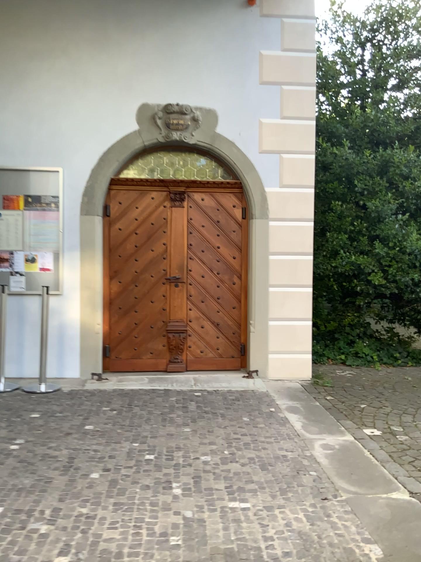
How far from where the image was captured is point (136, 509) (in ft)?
7.81

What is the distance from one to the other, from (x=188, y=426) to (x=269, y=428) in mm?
632

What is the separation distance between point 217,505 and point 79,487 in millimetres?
777

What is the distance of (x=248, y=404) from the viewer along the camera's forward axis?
4215mm

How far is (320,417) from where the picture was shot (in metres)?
3.92

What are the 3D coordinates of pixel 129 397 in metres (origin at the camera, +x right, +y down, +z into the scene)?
(-0.74, 1.13, 4.30)

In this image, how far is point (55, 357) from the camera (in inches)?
184

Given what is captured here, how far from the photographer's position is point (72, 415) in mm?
3756

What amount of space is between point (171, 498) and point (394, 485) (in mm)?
1337

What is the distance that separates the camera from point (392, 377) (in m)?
4.81

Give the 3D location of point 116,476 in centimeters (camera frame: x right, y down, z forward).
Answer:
(-55, 118, 273)

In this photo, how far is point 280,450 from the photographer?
3.22m

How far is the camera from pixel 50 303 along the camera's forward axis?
4660 mm

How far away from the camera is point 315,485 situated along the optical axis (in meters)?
2.73

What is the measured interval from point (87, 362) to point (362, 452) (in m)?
2.88

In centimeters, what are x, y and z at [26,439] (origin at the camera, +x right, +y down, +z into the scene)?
(-127, 114, 324)
